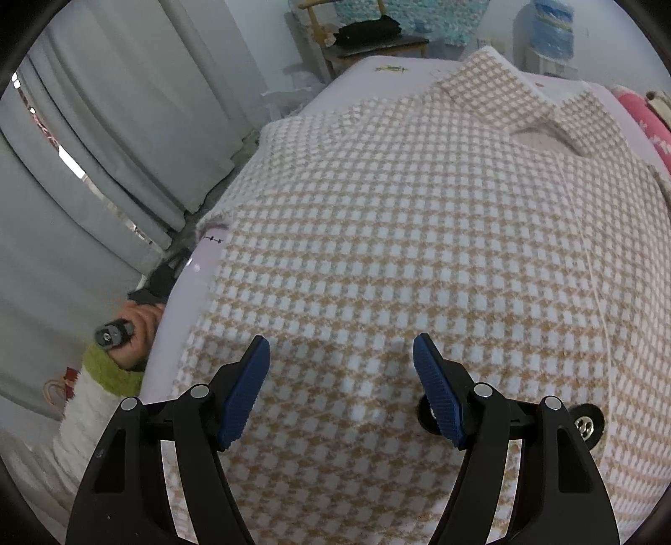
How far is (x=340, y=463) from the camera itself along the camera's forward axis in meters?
0.106

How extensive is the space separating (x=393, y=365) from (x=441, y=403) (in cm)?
5.2

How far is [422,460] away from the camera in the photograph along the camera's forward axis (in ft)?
0.319

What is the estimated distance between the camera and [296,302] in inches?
6.27

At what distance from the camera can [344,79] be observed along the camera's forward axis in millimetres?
325

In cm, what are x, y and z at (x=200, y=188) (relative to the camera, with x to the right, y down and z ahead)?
(-71.6, -43.8, 110.9)

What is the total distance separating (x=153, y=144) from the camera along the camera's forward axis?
0.789 meters

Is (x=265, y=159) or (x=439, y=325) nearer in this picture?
(x=439, y=325)

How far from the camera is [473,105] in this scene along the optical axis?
7.05 inches

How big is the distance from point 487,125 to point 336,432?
269 millimetres

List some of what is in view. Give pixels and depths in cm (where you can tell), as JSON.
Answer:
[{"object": "coat", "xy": [420, 252], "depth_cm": 15.3}, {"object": "white fleecy sleeve", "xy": [84, 424]}, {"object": "fuzzy lime-green cuff", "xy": [107, 371]}, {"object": "bed", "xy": [378, 71], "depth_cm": 31.7}]

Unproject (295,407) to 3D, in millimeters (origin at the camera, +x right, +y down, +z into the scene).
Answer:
(-26, 73, 127)

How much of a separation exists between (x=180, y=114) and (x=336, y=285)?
4.181 feet

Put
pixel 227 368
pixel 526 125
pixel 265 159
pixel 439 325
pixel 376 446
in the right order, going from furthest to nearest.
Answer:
pixel 265 159 > pixel 526 125 > pixel 439 325 > pixel 376 446 > pixel 227 368

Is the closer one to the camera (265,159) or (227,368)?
(227,368)

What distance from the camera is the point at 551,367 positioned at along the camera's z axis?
0.314ft

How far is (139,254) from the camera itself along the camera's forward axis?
0.960 metres

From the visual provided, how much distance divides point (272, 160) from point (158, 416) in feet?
0.816
